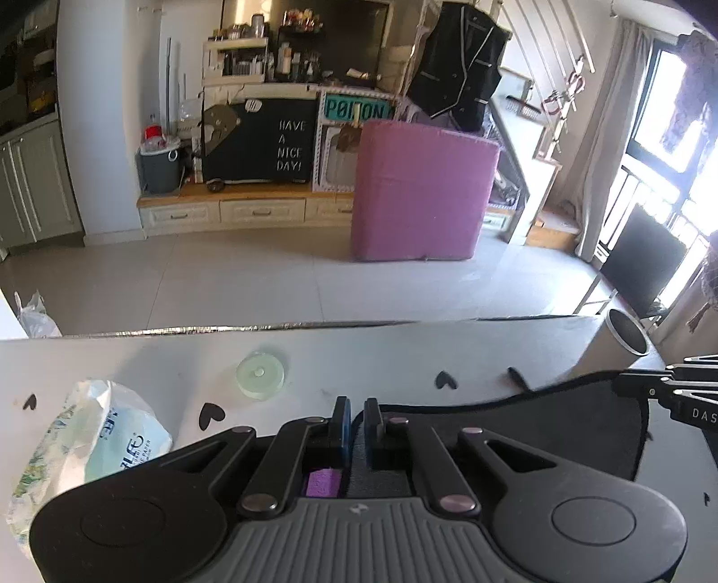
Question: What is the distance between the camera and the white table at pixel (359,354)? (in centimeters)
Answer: About 37.8 cm

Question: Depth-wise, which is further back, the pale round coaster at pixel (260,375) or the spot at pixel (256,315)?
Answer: The spot at pixel (256,315)

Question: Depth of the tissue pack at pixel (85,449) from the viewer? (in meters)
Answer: About 0.173 m

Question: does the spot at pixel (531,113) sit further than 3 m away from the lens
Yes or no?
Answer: No

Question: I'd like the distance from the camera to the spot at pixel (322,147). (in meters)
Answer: About 1.517 m

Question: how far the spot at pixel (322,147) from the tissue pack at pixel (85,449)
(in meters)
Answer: About 1.676 m

